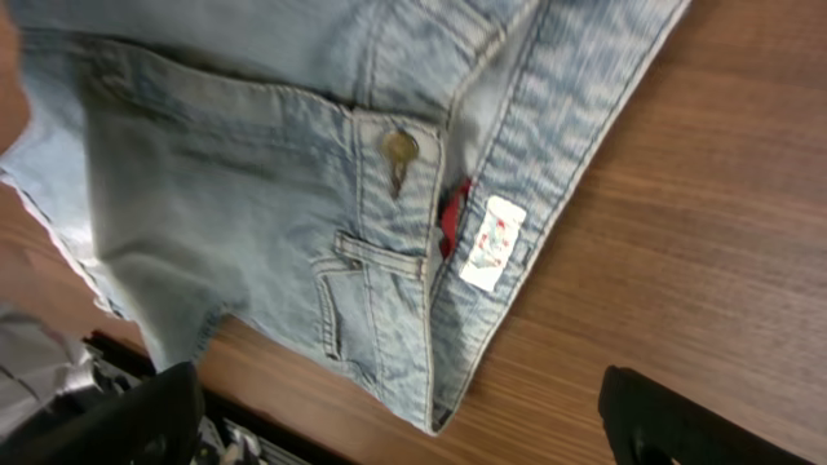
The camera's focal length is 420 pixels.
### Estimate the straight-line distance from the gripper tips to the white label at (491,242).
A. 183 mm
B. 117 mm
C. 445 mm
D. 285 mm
B.

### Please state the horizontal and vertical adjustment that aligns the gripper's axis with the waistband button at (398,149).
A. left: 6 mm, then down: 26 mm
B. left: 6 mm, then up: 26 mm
B.

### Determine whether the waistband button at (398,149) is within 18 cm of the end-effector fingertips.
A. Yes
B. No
A.

